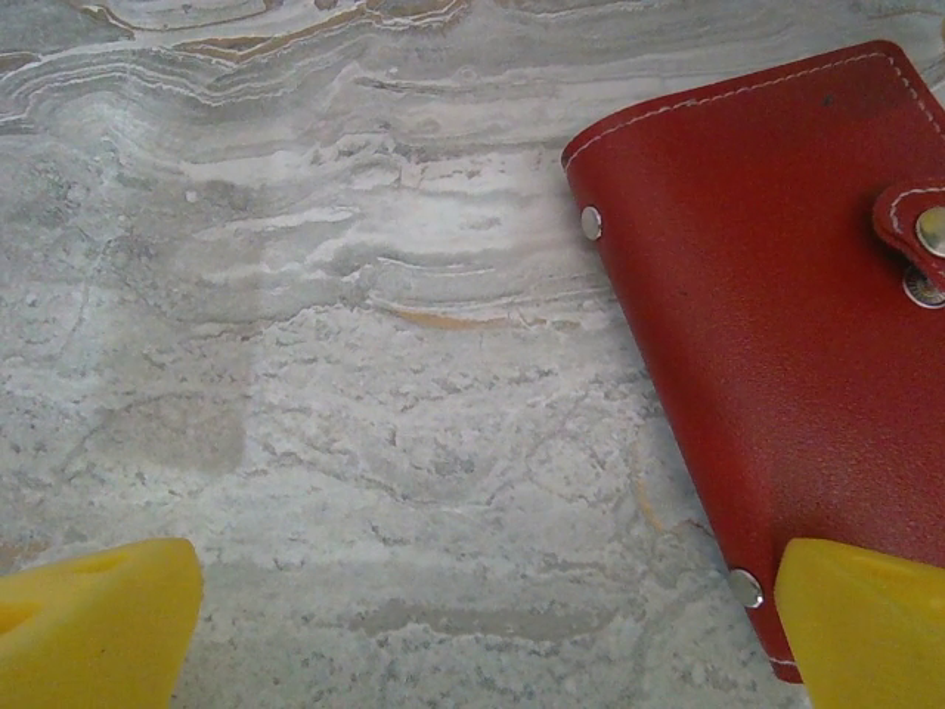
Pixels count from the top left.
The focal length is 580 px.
### Based on the wrist camera, what up or down move of the end effector aligns it with the red card holder seen at x=753, y=206, in mm? Format: JSON Use signs: + is down.
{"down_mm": -50}

### Tell me how the hand must move, in its own frame, to be at the shiny metal snap stud seen at x=743, y=584. Measure in mm. Format: JSON Count left and down and forward as positive.
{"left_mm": -44, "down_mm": 7, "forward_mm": 4}

### remaining end effector advance to the red card holder seen at x=753, y=206, in mm? Format: JSON
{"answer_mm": 41}

